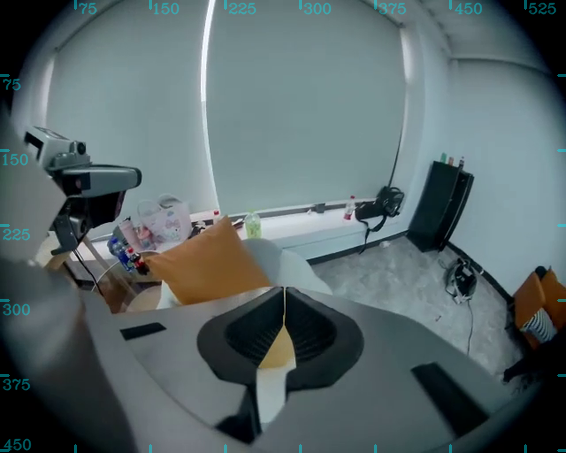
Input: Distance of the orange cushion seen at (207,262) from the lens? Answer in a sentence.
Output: I'd say 43.1 cm.
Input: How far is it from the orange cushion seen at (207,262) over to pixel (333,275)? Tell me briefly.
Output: ~95.7 cm
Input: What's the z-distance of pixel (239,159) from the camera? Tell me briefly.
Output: Roughly 75.1 cm.
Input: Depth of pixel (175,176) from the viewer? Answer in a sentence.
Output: It's roughly 71.8 cm from the lens.
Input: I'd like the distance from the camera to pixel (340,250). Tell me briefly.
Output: Roughly 114.5 cm from the viewpoint.
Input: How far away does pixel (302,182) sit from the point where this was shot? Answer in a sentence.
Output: Its depth is about 95.3 cm.
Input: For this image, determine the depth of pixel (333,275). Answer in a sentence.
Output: I'd estimate 104.4 cm.
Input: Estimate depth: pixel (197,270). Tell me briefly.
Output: Estimated at 39.2 cm.
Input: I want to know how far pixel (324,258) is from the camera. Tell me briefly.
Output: 114.0 cm from the camera.
